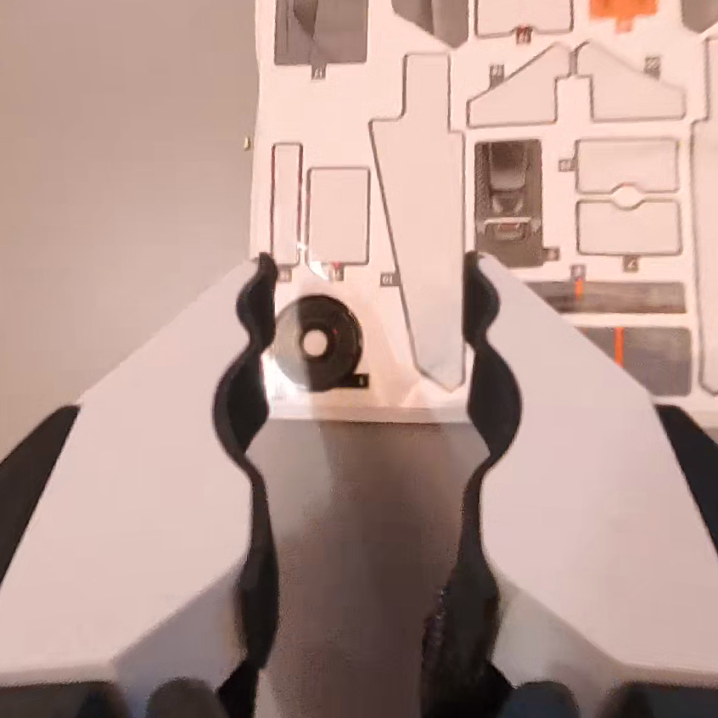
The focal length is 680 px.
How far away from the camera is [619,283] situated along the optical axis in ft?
0.52

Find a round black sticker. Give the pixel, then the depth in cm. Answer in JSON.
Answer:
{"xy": [316, 333], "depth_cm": 16.8}

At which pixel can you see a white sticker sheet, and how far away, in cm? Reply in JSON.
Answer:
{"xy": [603, 117], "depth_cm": 16.1}

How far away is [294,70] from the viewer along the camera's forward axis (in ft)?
0.57

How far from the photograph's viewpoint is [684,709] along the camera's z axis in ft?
0.20

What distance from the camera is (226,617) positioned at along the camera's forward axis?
71 millimetres

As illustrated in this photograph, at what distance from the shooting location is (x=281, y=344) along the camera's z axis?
0.17 m

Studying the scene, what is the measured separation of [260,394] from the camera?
0.11 meters
